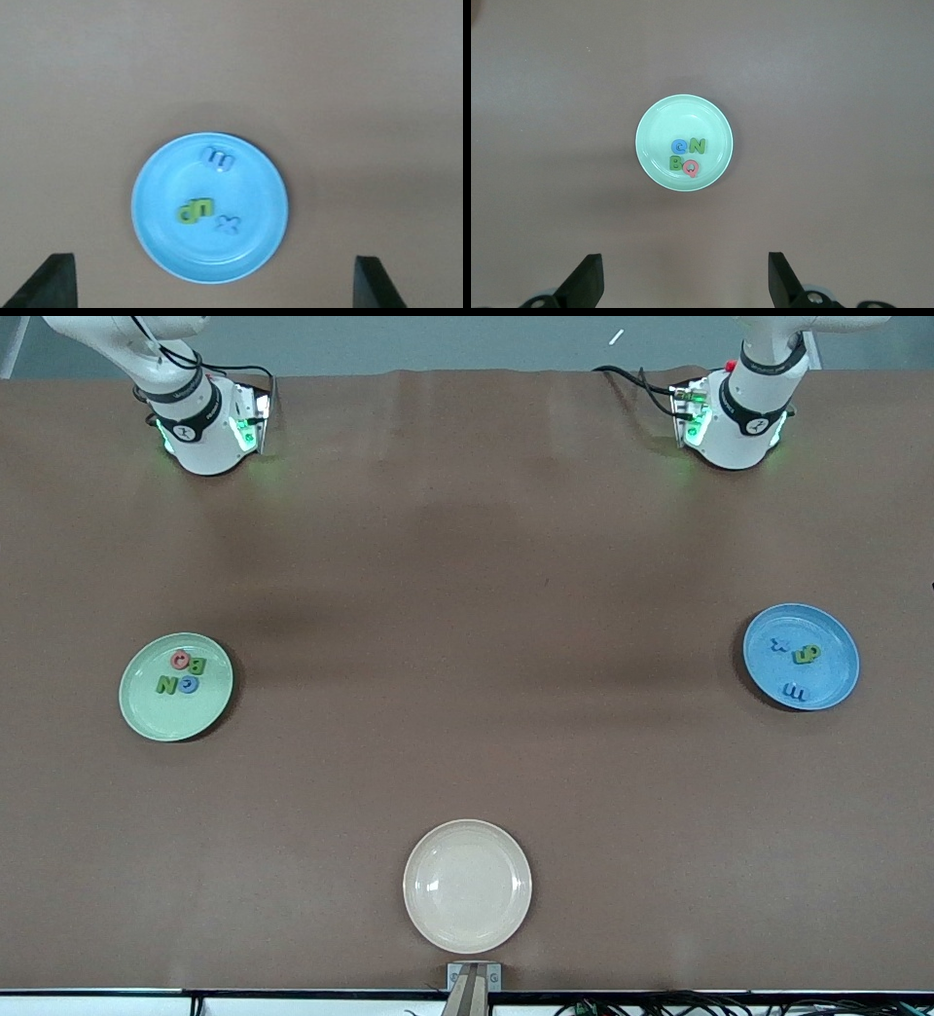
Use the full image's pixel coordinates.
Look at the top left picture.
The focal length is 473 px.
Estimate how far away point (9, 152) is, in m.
0.633
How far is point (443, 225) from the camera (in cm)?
62.1
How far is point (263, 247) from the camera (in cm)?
61.3
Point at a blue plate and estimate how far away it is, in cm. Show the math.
Position in the image: (166, 179)
Edges: (131, 207), (288, 207)
Size in pixels = 288 - 131 = 157 px
Real size ~ 20.2 cm
Distance from the camera = focal length * real size / size in pixels = 473 * 20.2 / 157 = 60.9 cm
